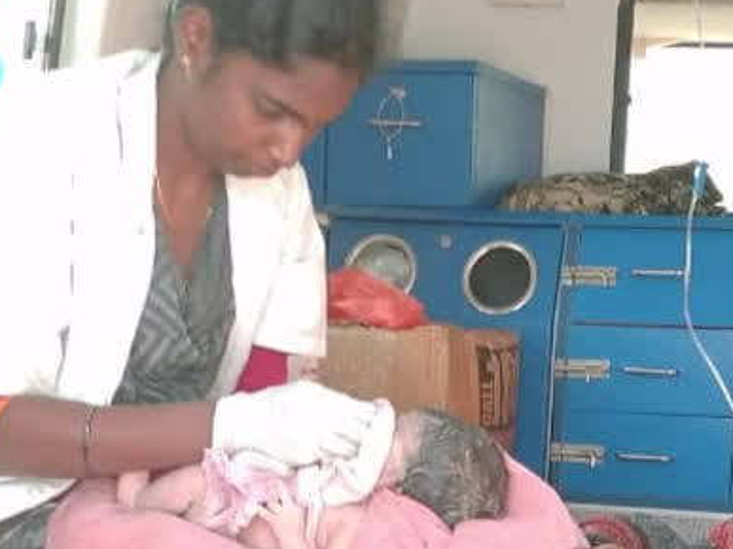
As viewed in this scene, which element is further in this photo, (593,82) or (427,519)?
(593,82)

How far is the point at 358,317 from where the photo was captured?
10.7 ft

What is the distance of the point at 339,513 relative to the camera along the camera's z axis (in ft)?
5.99

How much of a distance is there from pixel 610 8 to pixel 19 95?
2831mm

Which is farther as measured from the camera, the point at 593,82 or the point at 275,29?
the point at 593,82

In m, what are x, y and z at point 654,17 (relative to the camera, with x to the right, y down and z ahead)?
(0.90, -0.80, 4.36)

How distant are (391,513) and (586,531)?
0.82 meters

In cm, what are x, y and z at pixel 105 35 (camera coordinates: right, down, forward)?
(-61, -56, 336)

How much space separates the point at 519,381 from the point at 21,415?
83.9 inches

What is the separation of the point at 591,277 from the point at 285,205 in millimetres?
1700

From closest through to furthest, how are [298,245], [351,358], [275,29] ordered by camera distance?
1. [275,29]
2. [298,245]
3. [351,358]

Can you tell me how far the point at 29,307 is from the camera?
5.79 ft

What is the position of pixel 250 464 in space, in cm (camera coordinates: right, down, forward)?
(-15, 24, 180)

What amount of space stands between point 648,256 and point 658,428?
450 mm

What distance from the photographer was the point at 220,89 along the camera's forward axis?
180 cm

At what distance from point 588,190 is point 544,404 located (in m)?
0.61

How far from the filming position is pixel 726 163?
4.28m

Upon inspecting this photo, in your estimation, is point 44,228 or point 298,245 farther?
point 298,245

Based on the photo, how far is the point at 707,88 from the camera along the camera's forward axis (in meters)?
4.30

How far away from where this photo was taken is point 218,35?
1790 mm

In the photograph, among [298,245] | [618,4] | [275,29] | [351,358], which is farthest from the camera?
[618,4]

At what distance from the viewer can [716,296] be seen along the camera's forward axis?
353 centimetres

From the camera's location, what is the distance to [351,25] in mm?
1742
